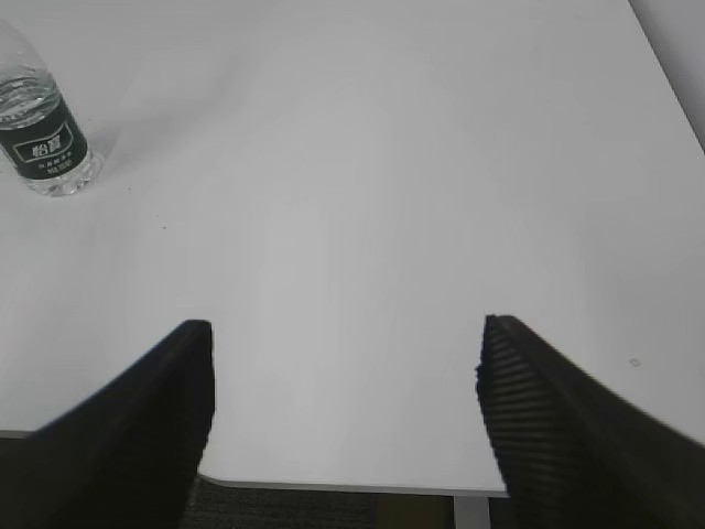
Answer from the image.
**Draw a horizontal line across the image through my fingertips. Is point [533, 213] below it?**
no

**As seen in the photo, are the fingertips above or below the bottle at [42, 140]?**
below

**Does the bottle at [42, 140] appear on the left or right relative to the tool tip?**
left

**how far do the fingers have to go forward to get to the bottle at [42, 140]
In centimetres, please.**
28.7

